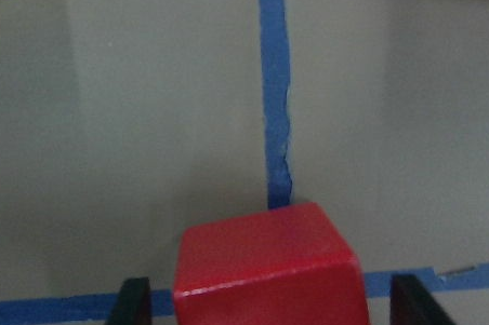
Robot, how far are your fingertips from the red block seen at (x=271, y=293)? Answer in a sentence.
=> The red block seen at (x=271, y=293) sits 3.2 cm from the gripper's fingertips.
